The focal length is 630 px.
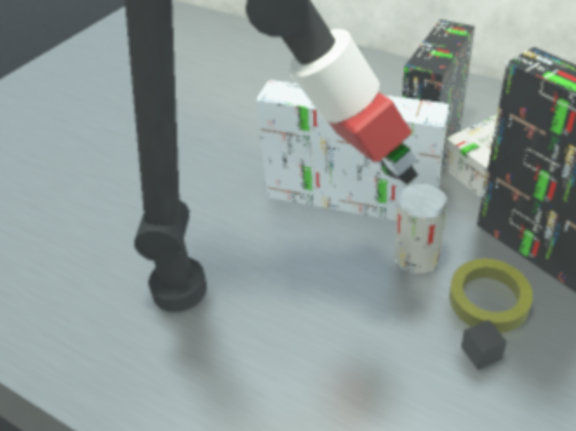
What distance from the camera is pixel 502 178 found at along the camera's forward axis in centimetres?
86.0

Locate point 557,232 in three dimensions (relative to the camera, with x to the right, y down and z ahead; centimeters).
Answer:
(36.2, 2.2, 82.6)

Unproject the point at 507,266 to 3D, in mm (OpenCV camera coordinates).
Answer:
(306, 71, 867)

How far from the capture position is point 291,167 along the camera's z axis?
97.0 centimetres

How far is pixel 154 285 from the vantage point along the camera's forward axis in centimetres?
87.5

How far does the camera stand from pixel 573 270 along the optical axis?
2.750ft

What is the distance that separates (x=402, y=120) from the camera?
24.99 inches

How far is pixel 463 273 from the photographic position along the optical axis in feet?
2.836

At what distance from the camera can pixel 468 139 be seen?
3.296ft

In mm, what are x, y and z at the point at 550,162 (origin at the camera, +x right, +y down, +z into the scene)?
(334, -67, 775)

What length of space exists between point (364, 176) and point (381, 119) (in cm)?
31.1

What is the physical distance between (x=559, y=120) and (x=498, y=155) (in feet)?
0.402

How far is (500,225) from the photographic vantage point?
0.913 m

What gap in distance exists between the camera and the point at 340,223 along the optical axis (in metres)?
0.982
